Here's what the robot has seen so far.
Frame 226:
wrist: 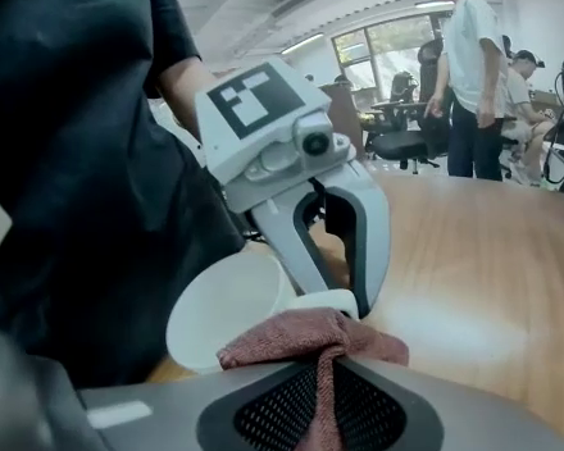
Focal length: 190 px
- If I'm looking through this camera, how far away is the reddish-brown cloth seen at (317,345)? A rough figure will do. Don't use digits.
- Nine centimetres
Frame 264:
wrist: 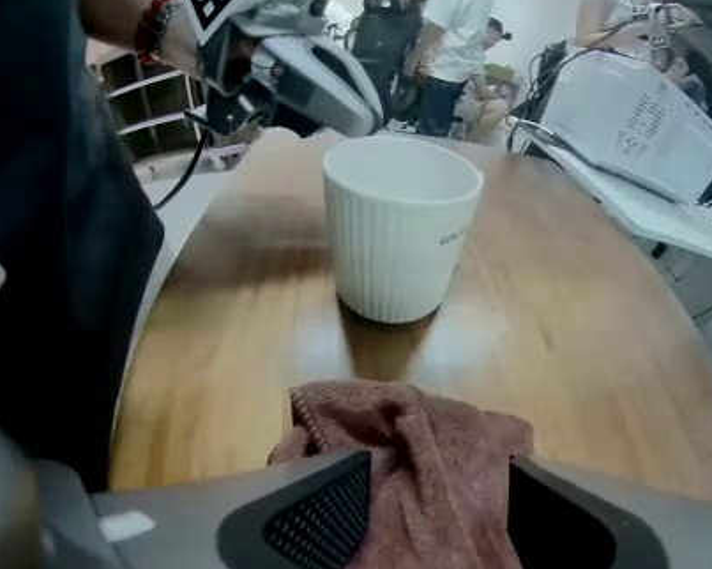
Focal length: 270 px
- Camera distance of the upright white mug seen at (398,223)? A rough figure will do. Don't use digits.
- Fourteen centimetres
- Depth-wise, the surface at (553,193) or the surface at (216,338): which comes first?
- The surface at (216,338)
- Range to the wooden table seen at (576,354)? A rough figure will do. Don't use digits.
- Sixteen centimetres
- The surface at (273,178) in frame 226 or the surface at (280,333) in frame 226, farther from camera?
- The surface at (273,178) in frame 226
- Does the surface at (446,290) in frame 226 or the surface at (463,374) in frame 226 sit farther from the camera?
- The surface at (446,290) in frame 226
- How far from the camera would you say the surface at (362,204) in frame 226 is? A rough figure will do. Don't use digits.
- Thirteen centimetres
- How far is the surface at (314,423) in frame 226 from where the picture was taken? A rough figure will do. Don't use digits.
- Seven centimetres
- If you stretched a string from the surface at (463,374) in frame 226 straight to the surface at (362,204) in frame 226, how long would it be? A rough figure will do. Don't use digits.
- Seventeen centimetres
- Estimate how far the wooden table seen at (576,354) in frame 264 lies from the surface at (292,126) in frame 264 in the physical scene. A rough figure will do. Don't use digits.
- Thirty-one centimetres
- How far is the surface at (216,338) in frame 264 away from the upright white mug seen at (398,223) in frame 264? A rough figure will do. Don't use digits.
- Fifteen centimetres
